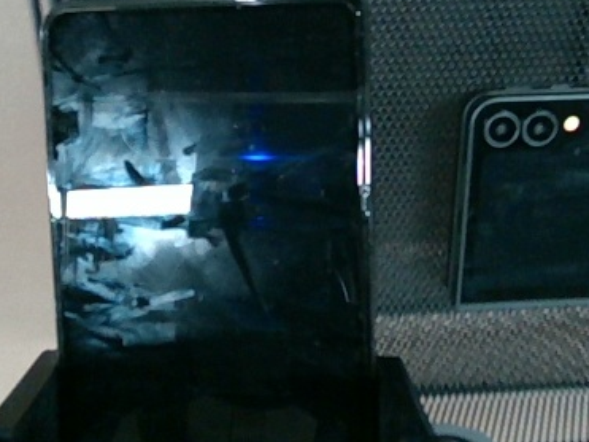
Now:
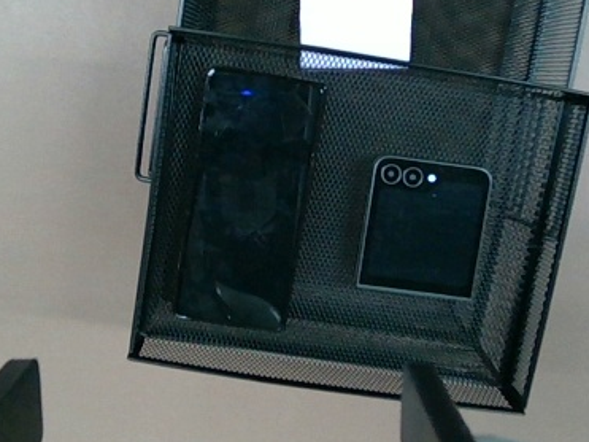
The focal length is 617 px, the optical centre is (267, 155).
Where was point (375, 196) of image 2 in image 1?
[476, 169]
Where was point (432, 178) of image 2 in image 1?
[573, 125]
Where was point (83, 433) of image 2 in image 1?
out of view
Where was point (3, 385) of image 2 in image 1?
on the gripper
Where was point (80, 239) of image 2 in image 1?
[34, 242]
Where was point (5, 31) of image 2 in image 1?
out of view
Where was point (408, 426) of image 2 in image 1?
on the gripper
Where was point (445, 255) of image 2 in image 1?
out of view
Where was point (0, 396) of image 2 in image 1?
on the gripper
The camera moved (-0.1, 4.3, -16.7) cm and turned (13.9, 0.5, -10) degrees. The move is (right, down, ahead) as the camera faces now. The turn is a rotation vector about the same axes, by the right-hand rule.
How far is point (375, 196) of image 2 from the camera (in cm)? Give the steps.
In image 1: (476, 169)
Lens distortion: small
With the camera's turn undone = (476, 169) rotated by (-13.9, -0.5, 10) degrees = (460, 359)
Parallax in y = 359 - 196 = 163 px
Pixels from centre = 359 - 155 = 204 px
Depth = (focal length · move down - pixels from centre · move ahead) / parallax = (617 · 4.3 - 204 · (-16.7)) / 163 = (2653.1 - (-3406.8)) / 163 = 6059.9 / 163 = 37.2 cm
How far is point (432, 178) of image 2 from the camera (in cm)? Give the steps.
In image 1: (573, 125)
Lens distortion: small
With the camera's turn undone = (573, 125) rotated by (-13.9, -0.5, 10) degrees = (562, 330)
Parallax in y = 330 - 178 = 152 px
Pixels from centre = 330 - 155 = 175 px
Depth = (focal length · move down - pixels from centre · move ahead) / parallax = (617 · 4.3 - 175 · (-16.7)) / 152 = (2653.1 - (-2922.5)) / 152 = 5575.6 / 152 = 36.7 cm
